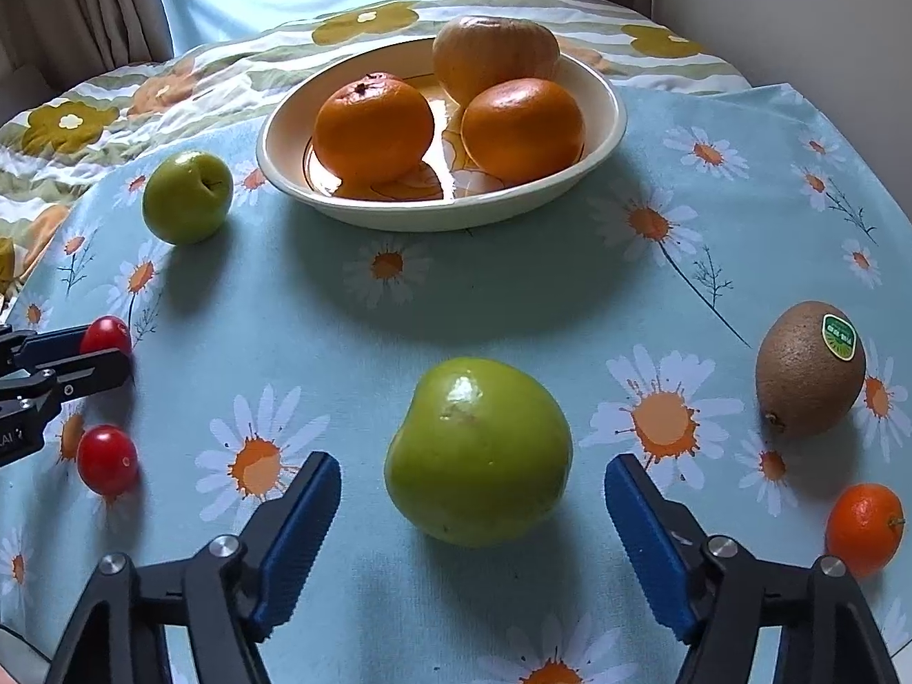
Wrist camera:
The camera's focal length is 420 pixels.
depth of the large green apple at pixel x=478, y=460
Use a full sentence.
The camera sees the large green apple at pixel x=478, y=460 at a depth of 95 millimetres.
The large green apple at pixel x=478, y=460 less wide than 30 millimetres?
nope
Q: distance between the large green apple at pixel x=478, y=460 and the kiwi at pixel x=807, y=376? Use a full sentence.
The large green apple at pixel x=478, y=460 and the kiwi at pixel x=807, y=376 are 123 millimetres apart.
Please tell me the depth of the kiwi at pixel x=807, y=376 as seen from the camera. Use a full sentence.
The camera is separated from the kiwi at pixel x=807, y=376 by 117 millimetres.
